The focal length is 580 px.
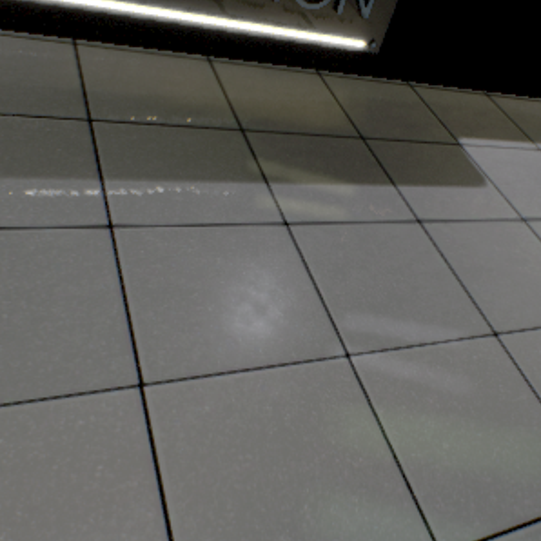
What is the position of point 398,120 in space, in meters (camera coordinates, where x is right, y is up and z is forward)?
(0.57, 0.66, 2.47)

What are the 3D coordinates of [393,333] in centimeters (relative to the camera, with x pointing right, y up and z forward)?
(34, -17, 155)

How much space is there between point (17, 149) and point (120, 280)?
22.1 inches

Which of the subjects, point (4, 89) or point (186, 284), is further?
point (4, 89)

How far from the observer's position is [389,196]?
2024 mm

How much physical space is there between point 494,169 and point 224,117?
1.16 metres

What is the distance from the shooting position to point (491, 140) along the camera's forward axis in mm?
2573

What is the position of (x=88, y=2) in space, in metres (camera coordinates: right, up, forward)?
(-0.63, 0.95, 2.14)

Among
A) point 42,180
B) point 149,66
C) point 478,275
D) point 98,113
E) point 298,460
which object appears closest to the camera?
point 298,460

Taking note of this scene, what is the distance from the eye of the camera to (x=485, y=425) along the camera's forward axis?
1.40 m

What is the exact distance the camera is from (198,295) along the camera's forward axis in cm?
149

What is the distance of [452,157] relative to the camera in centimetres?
236

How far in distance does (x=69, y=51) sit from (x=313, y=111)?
91 cm

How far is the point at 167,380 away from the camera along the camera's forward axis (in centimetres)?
130

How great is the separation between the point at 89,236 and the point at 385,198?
0.99 m

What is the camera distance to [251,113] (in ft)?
7.20

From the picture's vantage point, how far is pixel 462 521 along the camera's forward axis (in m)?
1.20

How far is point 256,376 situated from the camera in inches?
53.4

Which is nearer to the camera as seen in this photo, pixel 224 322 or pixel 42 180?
pixel 224 322

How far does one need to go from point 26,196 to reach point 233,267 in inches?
22.1

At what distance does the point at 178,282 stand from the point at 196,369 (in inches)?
10.5

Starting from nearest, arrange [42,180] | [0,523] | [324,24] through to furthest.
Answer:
[0,523] < [42,180] < [324,24]

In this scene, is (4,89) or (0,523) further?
(4,89)
